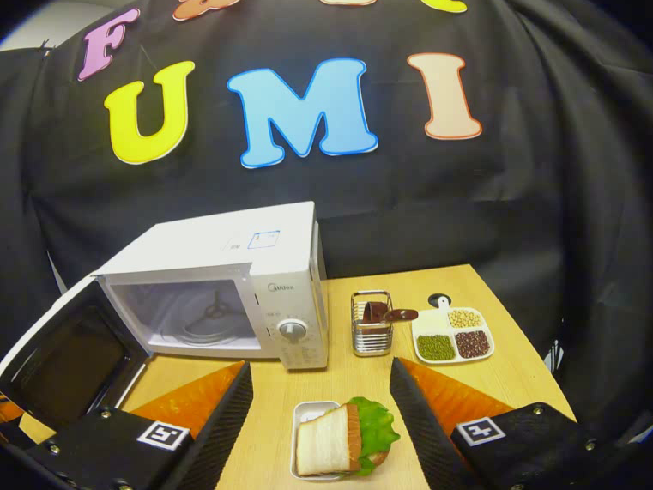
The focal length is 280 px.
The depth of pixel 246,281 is 404 mm.
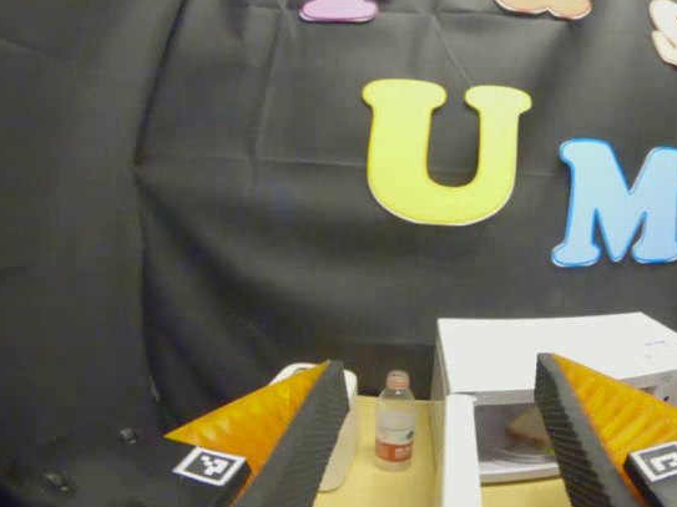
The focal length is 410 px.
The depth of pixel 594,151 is 707 mm.
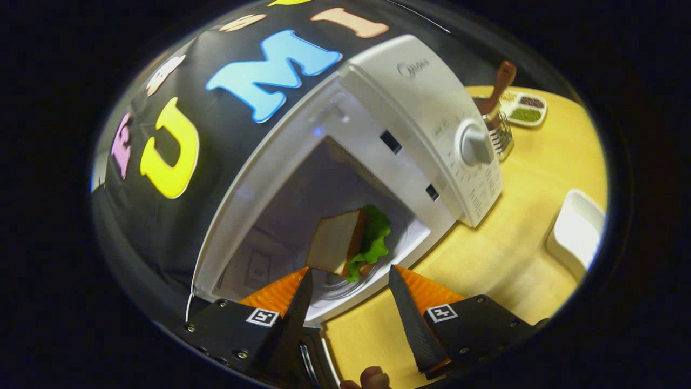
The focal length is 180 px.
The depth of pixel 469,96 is 97 mm.
